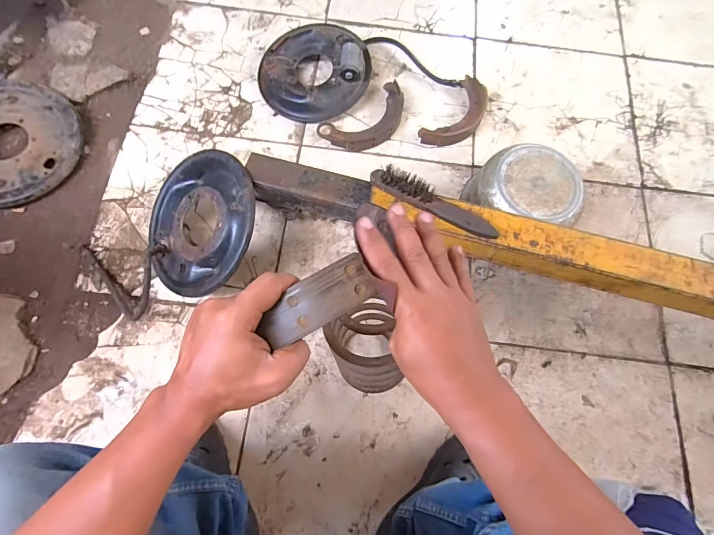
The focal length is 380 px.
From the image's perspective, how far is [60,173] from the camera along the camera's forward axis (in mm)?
822

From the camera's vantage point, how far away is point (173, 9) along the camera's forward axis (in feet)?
3.229

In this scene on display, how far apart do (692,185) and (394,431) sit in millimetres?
867

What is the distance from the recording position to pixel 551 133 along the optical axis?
0.907 metres

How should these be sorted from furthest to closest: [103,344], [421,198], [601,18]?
[601,18] → [103,344] → [421,198]

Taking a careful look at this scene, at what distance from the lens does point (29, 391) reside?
0.687m

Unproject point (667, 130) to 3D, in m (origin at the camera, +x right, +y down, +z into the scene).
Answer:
(0.751, -0.332, 0.913)

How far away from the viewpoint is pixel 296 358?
284 millimetres

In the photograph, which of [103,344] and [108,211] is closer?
[103,344]

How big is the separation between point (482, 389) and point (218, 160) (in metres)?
0.622

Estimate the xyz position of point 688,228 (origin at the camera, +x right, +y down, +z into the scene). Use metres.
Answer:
(0.729, -0.085, 0.832)

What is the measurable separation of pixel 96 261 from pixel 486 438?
0.819m

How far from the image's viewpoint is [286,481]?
65.7cm

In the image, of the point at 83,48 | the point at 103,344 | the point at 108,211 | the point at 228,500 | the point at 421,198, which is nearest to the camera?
the point at 228,500

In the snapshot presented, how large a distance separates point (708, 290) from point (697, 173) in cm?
41.5

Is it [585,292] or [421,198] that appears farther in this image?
[585,292]

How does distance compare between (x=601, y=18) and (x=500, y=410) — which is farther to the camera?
(x=601, y=18)

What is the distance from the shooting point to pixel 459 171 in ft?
2.855

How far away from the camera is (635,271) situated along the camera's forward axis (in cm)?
62.8

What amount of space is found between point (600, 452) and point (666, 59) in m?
0.989

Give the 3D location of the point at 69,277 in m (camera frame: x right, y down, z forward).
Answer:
(-0.582, 0.020, 0.766)

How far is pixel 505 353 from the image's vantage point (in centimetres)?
75.0

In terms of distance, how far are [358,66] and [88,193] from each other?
660 millimetres
